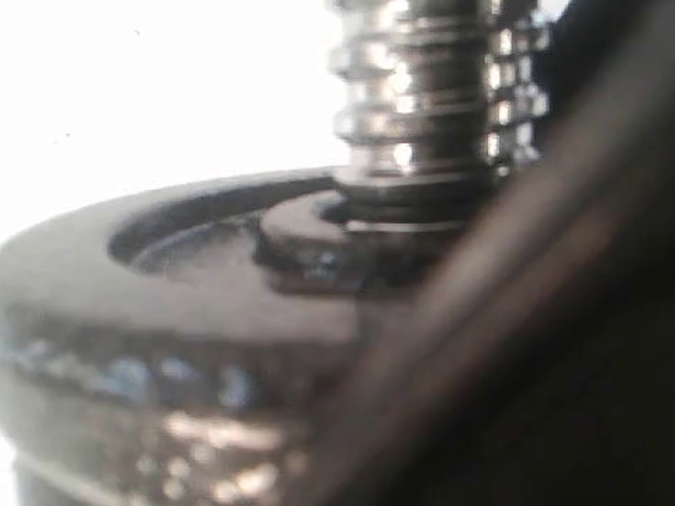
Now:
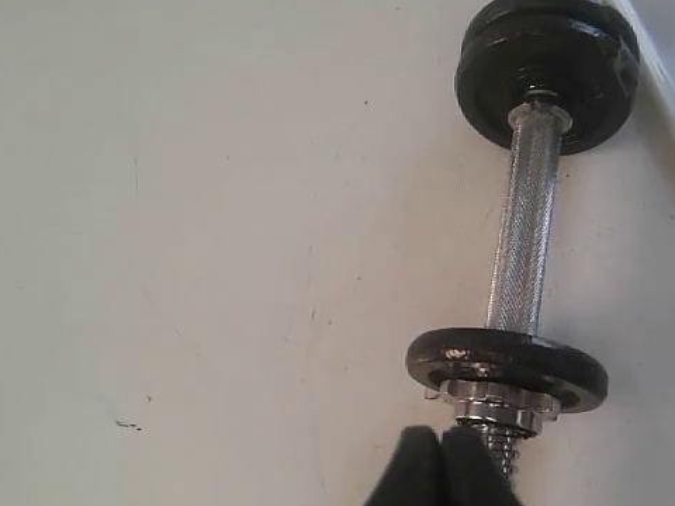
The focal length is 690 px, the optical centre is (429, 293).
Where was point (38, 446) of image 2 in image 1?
out of view
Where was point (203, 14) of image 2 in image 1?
out of view
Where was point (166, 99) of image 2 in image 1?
out of view
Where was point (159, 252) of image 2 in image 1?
out of view
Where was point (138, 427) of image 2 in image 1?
out of view
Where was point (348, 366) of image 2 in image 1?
out of view
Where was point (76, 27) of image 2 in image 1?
out of view
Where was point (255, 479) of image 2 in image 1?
out of view
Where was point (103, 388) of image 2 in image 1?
out of view
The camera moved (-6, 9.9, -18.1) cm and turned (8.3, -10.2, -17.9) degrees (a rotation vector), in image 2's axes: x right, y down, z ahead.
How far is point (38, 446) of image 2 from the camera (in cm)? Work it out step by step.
Same point in image 1: out of view, so can't triangulate
Estimated depth ≈ 36.3 cm
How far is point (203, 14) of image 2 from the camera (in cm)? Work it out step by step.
Same point in image 1: out of view, so can't triangulate
Estimated depth ≈ 44.7 cm
